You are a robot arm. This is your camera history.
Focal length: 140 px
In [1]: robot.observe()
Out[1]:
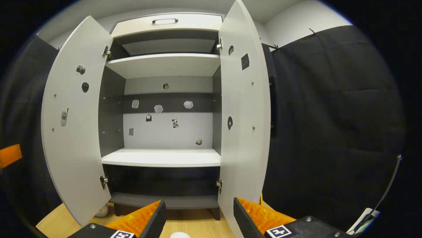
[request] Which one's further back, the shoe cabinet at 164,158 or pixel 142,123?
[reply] Pixel 142,123
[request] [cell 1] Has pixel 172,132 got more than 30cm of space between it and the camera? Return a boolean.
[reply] True
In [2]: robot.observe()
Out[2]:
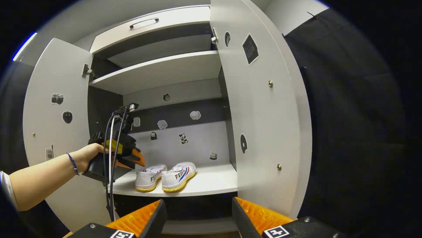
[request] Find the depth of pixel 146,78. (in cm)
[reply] About 50.3cm
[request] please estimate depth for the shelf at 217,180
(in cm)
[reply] About 43.5cm
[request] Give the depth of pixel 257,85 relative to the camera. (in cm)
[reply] About 17.7cm
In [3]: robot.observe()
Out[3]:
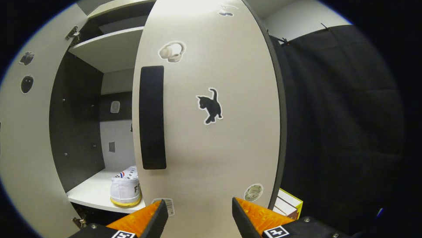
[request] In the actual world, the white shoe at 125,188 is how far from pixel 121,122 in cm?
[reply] About 37.9cm
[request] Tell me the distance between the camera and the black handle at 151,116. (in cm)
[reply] About 14.4cm
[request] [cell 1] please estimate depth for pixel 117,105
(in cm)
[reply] About 51.1cm
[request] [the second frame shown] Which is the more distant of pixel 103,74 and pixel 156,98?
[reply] Pixel 156,98
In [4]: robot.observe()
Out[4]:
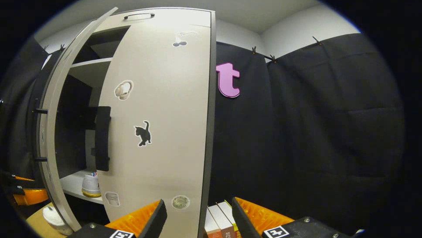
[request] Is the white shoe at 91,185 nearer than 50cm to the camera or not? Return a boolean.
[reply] True
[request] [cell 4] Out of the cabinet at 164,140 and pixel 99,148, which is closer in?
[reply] Pixel 99,148
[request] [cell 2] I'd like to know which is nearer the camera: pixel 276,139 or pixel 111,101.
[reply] Pixel 276,139
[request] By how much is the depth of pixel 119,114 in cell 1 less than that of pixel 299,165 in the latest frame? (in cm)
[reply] 11.4cm
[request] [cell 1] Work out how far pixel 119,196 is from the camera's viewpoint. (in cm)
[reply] About 37.9cm
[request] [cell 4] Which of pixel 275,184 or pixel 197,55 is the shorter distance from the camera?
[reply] Pixel 197,55
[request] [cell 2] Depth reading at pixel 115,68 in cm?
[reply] About 53.4cm
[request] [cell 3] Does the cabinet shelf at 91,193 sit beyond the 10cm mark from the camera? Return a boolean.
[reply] True
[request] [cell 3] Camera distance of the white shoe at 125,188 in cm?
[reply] About 19.0cm
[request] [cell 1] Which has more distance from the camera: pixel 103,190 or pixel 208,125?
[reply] Pixel 208,125
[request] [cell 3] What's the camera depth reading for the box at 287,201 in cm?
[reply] About 28.3cm
